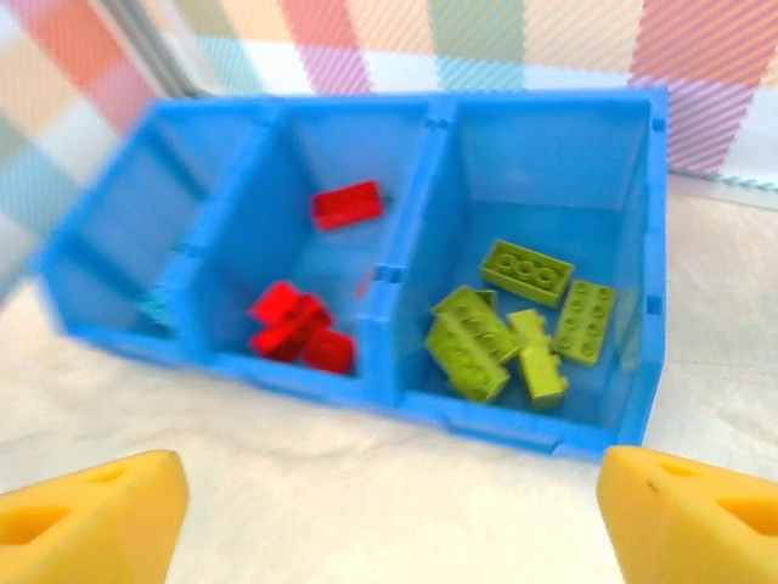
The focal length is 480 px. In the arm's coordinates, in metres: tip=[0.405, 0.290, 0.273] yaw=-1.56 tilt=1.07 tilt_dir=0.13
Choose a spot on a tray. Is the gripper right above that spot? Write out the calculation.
Tray: at (486, 420)
Spot straight below the gripper: (477, 575)
Gap right in the picture ≈ 0.019 m
Gap up in the picture ≈ 0.078 m
Picture right, in the arm's axes = (cos(yaw), sin(yaw)) = (cos(-1.56), sin(-1.56)) = (0.011, -1.000)
Picture up, in the arm's axes = (-sin(yaw), cos(yaw)) = (1.000, 0.011)
Move = gap right × picture right + gap up × picture up = 0.019 × (0.011, -1.000) + 0.078 × (1.000, 0.011) = (0.078, -0.018) m
New position = tip + move = (0.405, 0.290) + (0.078, -0.018) = (0.483, 0.272) m
Distance to move = √(0.078² + (-0.018)²) = 0.080 m
Lined up (within 0.02 m)? 0.080 ≥ 0.02, so no
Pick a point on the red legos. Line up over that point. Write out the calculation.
Red legos: at (298, 330)
Spot straight below the gripper: (477, 575)
Gap right in the picture ≈ -0.120 m
Gap up in the picture ≈ 0.170 m
Picture right, in the arm's axes = (cos(yaw), sin(yaw)) = (cos(-1.56), sin(-1.56)) = (0.011, -1.000)
Picture up, in the arm's axes = (-sin(yaw), cos(yaw)) = (1.000, 0.011)
Move = gap right × picture right + gap up × picture up = -0.120 × (0.011, -1.000) + 0.170 × (1.000, 0.011) = (0.169, 0.122) m
New position = tip + move = (0.405, 0.290) + (0.169, 0.122) = (0.574, 0.412) m
Distance to move = √(0.169² + 0.122²) = 0.208 m
Already lined up (within 0.02 m)? 0.208 ≥ 0.02, so no
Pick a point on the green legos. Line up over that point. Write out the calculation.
Green legos: at (517, 323)
Spot straight below the gripper: (477, 575)
Gap right in the picture ≈ 0.049 m
Gap up in the picture ≈ 0.151 m
Picture right, in the arm's axes = (cos(yaw), sin(yaw)) = (cos(-1.56), sin(-1.56)) = (0.011, -1.000)
Picture up, in the arm's axes = (-sin(yaw), cos(yaw)) = (1.000, 0.011)
Move = gap right × picture right + gap up × picture up = 0.049 × (0.011, -1.000) + 0.151 × (1.000, 0.011) = (0.152, -0.047) m
New position = tip + move = (0.405, 0.290) + (0.152, -0.047) = (0.557, 0.243) m
Distance to move = √(0.152² + (-0.047)²) = 0.159 m
Already lined up (within 0.02 m)? 0.159 ≥ 0.02, so no
